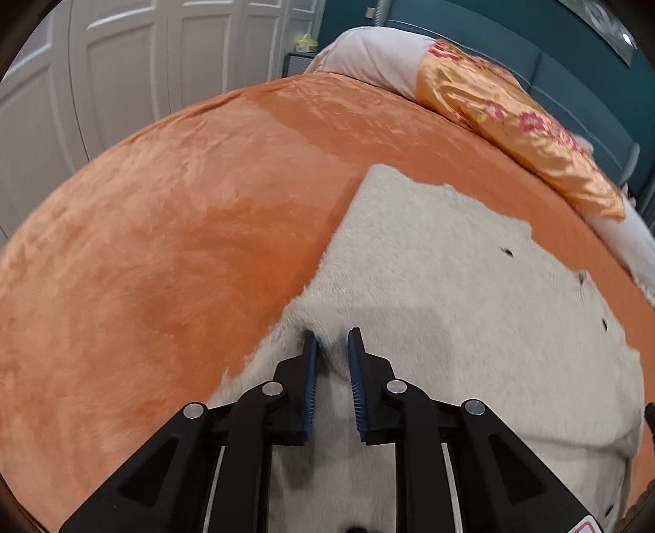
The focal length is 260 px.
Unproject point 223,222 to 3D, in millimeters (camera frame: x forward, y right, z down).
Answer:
(175, -76, -33)

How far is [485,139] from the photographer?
1.776 feet

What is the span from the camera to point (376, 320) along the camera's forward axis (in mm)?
128

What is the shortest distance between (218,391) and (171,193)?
0.166m

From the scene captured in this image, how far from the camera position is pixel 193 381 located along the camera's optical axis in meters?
0.107

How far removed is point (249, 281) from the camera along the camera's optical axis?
15.0 cm

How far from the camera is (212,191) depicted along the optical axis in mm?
193

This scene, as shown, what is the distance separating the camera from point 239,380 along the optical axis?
105 millimetres

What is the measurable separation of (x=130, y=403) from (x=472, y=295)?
21.2cm

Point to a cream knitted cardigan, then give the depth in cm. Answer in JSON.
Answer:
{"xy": [453, 266], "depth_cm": 16.2}

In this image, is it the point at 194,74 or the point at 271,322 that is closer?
the point at 271,322

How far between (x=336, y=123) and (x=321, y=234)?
24.1 centimetres

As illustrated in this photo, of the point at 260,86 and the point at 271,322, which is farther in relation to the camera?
the point at 260,86

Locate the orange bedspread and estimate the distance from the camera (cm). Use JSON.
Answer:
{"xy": [162, 244], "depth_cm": 15.2}

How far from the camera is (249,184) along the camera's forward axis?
0.206 metres

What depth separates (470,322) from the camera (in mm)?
137

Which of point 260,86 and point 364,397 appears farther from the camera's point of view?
point 260,86

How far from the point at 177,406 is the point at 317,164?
0.771ft

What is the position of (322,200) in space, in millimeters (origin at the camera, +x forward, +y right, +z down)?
(210, -5, -55)
